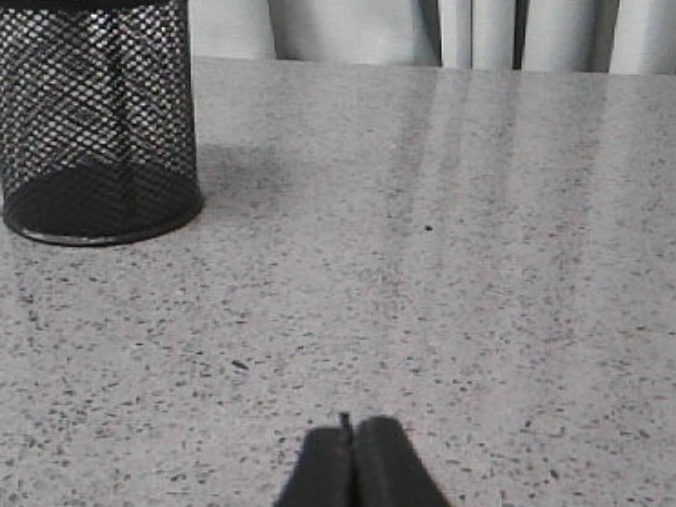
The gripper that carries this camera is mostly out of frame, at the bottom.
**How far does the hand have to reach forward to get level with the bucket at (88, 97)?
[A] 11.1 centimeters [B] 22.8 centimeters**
[B] 22.8 centimeters

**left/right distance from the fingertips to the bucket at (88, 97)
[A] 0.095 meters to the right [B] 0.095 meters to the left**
[B] 0.095 meters to the left

